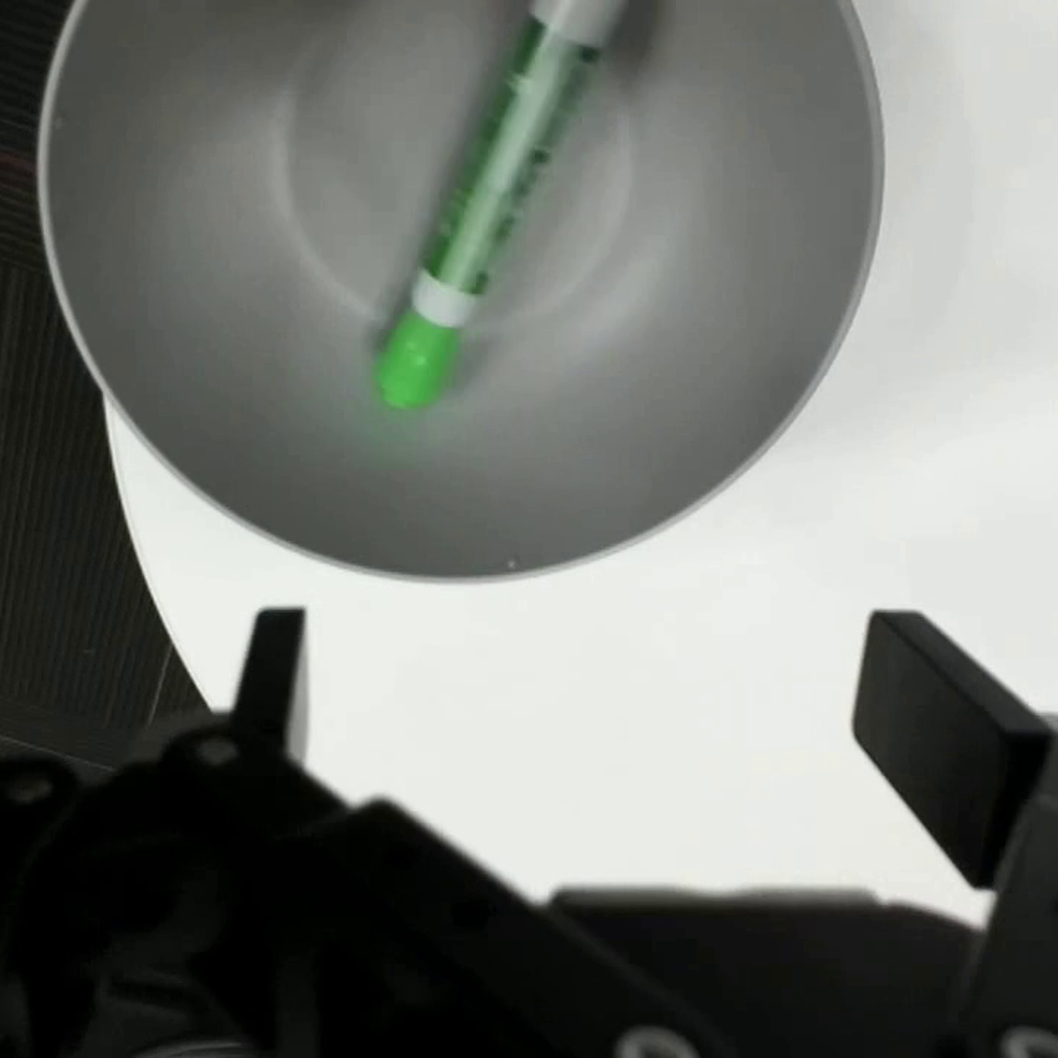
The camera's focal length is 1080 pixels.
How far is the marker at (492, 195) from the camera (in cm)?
27.4
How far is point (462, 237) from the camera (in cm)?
27.3
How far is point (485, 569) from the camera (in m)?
0.27
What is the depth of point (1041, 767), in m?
0.12
